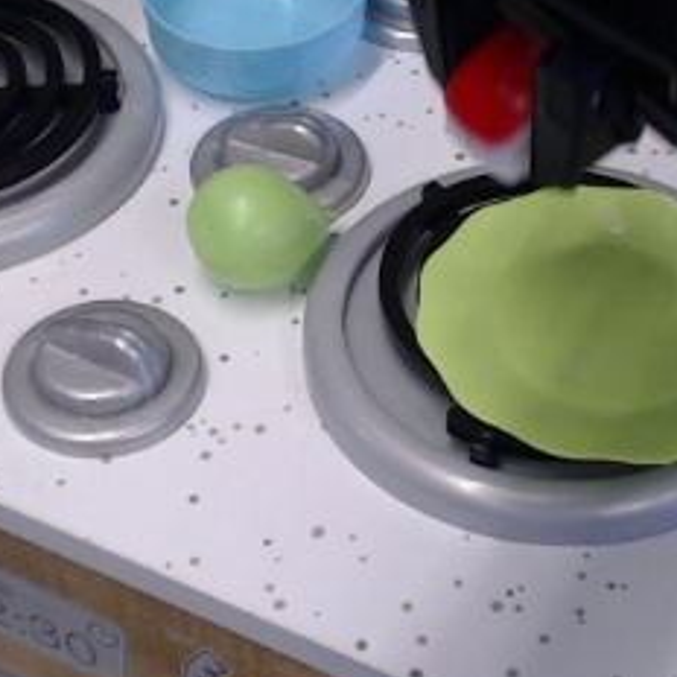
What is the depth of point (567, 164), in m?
0.397
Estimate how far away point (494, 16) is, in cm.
42.3
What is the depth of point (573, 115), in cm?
37.7
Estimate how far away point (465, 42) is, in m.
0.422
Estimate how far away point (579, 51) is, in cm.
37.0
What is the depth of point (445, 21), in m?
0.410
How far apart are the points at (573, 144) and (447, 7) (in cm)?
4.7
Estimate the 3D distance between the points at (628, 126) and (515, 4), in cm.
4.4
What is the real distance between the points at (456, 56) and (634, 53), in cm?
6.5
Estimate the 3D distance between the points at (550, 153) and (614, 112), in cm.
2.3
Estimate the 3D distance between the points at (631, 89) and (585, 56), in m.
0.012
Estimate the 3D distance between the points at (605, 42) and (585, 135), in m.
0.024
